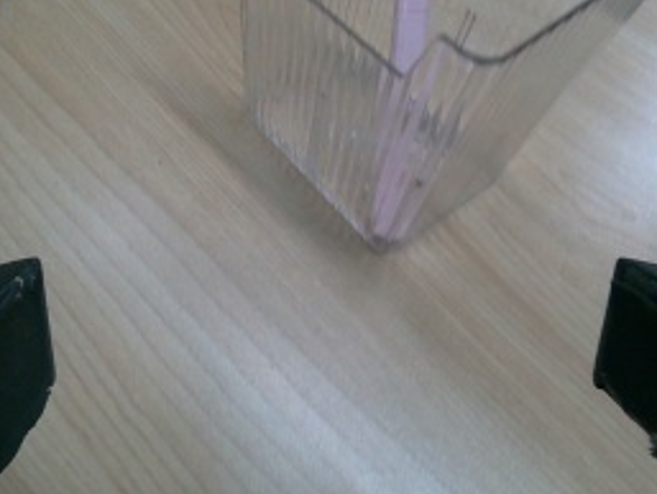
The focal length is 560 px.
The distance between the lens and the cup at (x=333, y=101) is 0.192 meters.
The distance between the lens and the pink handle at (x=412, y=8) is 0.206 meters.
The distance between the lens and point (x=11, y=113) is 0.239 meters.
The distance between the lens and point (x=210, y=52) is 0.275 meters.
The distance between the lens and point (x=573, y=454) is 0.203 meters.
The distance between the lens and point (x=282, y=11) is 0.187 meters.
